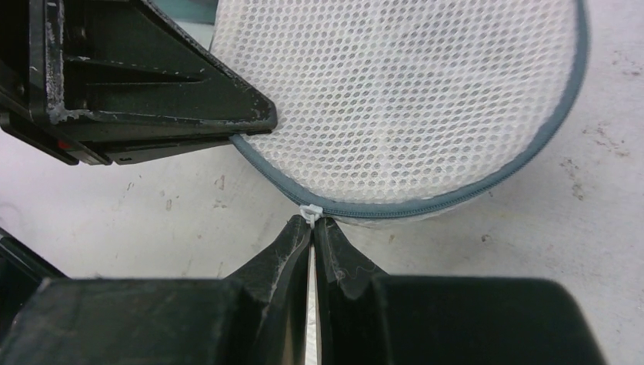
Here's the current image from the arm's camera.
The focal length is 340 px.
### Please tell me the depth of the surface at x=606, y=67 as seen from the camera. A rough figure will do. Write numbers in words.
Nine inches

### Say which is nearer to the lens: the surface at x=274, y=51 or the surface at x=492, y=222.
The surface at x=274, y=51

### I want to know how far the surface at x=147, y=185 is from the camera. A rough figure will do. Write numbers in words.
Thirteen inches

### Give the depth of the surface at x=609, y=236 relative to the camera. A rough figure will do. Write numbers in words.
Eight inches

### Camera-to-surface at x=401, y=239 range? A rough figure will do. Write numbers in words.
Ten inches

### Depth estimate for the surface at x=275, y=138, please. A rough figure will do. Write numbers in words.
Six inches

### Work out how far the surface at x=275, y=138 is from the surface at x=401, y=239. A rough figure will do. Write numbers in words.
Five inches

